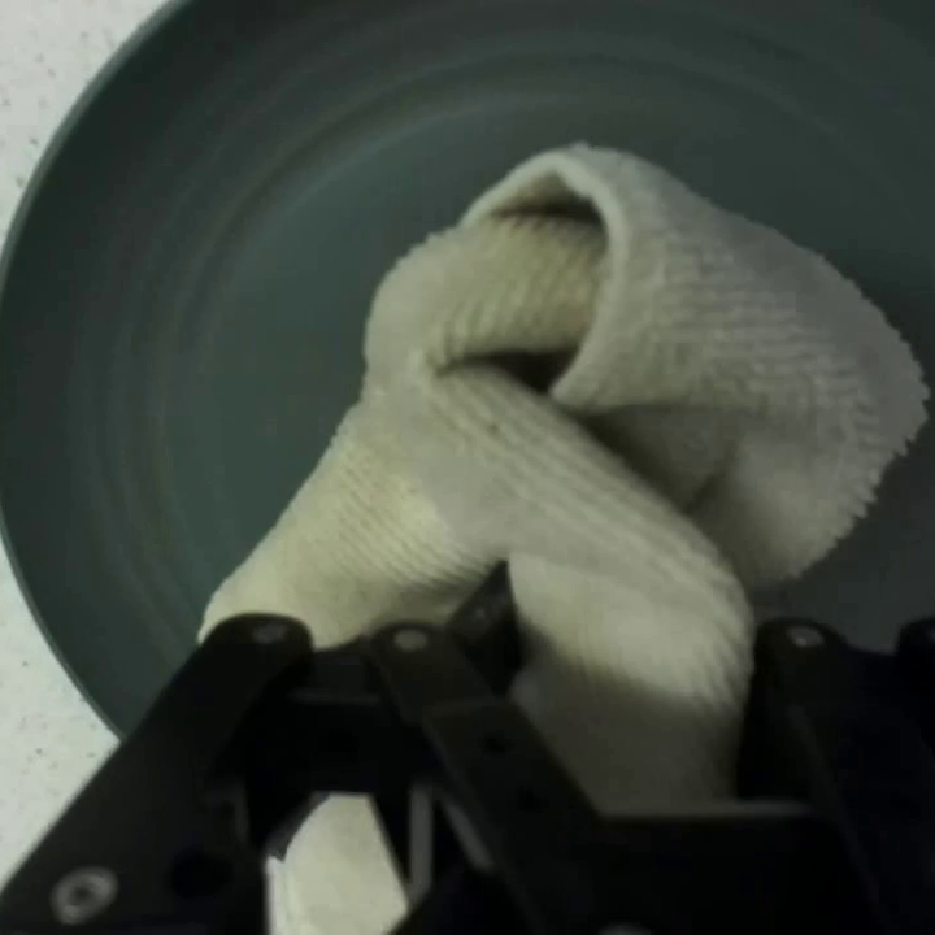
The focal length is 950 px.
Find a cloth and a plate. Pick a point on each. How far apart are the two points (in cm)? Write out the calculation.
Cloth: pixel (631, 423), depth ≈ 13.6 cm
Plate: pixel (926, 131), depth ≈ 18.2 cm
Gap across the image ≈ 8.9 cm
Depth gap = 18.2 - 13.6 = 4.6 cm
Distance = sqrt(gap across the image^2 + depth gap^2) = sqrt(8.9^2 + 4.6^2) = 10.0 cm
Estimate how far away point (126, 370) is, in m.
0.224
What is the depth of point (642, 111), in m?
0.192
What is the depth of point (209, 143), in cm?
19.8
